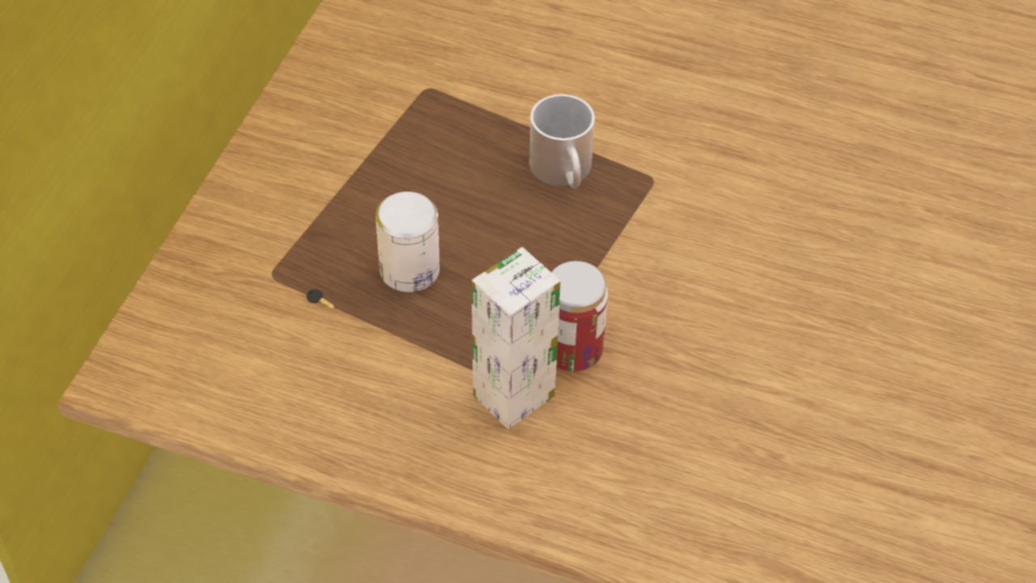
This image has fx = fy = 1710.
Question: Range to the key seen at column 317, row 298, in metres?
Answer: 2.09m

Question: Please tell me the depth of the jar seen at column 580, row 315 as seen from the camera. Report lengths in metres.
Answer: 1.94m

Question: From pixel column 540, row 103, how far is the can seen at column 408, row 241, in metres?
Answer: 0.29m

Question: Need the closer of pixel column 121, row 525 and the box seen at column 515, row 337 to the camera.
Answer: The box seen at column 515, row 337

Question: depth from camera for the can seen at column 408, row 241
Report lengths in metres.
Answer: 2.02m

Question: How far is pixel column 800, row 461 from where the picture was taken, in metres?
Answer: 1.95m

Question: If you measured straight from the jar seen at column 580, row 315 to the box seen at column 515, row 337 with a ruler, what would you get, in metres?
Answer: 0.12m

